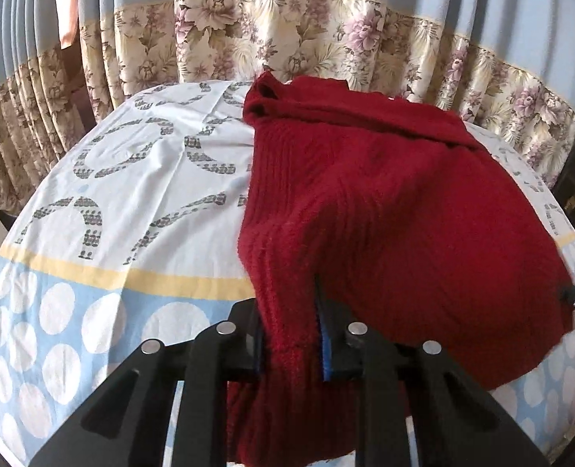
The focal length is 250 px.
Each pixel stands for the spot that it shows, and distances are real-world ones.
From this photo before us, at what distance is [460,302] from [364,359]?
0.130 m

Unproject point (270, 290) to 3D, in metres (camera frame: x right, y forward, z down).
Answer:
(-0.007, 0.107, 0.025)

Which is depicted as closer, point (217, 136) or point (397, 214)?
point (397, 214)

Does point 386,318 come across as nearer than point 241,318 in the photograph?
No

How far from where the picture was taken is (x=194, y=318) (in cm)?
14.8

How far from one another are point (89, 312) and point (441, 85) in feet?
2.915

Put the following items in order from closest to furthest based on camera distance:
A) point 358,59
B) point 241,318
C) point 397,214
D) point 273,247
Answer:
point 241,318 → point 273,247 → point 397,214 → point 358,59

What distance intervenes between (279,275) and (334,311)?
35 mm

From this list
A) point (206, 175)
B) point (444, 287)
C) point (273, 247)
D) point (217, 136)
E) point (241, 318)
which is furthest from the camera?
point (217, 136)

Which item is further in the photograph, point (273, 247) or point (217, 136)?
point (217, 136)

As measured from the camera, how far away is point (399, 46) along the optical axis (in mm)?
533

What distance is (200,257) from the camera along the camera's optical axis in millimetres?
178

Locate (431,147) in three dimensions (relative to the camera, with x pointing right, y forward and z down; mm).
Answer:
(205, 290, -120)

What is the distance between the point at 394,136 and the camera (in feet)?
0.997

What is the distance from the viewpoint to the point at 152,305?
5.85 inches

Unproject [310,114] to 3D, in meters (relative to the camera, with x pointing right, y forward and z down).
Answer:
(0.031, 0.307, -0.162)

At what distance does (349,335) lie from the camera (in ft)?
0.243

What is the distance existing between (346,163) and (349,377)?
212 mm

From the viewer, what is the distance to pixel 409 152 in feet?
0.896

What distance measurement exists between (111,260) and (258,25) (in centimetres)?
61.7

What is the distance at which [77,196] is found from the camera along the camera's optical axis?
0.210m

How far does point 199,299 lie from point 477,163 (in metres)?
0.405

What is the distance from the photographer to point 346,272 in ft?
0.470
